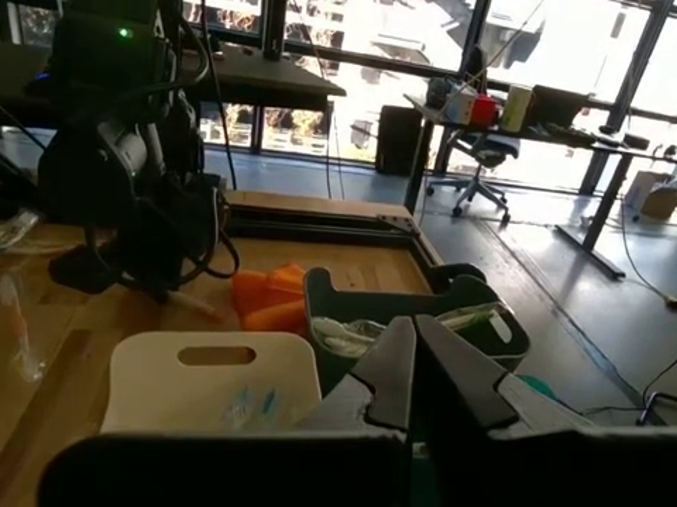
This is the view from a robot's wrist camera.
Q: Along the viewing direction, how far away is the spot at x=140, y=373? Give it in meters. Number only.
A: 0.334
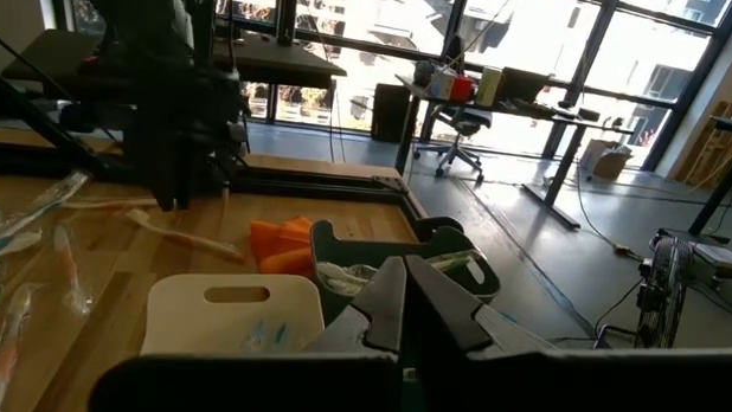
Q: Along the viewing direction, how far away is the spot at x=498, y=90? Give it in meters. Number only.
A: 2.381
